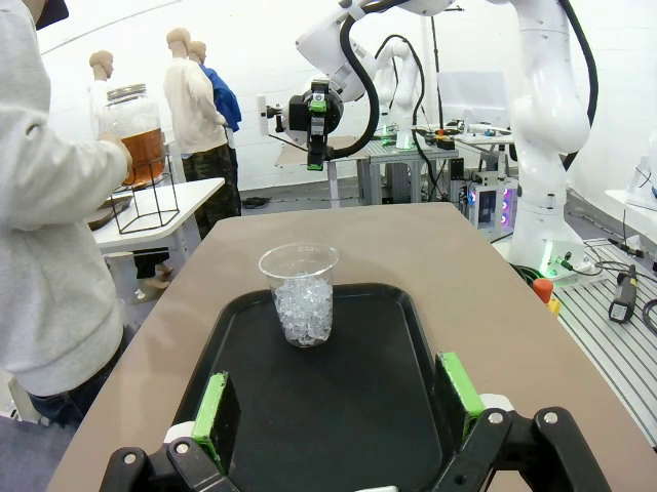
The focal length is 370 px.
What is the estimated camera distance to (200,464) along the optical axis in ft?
0.292

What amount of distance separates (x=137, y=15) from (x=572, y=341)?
15.900ft

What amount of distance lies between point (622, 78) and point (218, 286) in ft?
9.930

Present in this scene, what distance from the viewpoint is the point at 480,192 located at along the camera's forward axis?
2.425m

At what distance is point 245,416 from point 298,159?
2.100 m

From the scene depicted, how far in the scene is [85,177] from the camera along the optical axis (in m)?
0.419

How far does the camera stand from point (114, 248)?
2.864 ft

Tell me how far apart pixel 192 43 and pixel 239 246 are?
6.996ft

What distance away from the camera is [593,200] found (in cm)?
266.6

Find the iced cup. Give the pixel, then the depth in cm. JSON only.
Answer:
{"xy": [300, 297], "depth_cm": 39.8}

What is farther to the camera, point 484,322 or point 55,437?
point 55,437

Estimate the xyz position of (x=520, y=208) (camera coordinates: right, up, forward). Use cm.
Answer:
(42.2, 9.7, 74.3)

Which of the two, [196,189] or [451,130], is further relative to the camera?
[451,130]

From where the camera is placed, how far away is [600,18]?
192.4 cm

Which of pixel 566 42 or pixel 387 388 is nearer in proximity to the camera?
pixel 387 388

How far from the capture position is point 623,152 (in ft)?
7.013

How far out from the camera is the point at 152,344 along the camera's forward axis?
46.6 cm

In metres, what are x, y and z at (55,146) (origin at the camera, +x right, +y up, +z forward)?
(-0.351, 0.137, 0.374)
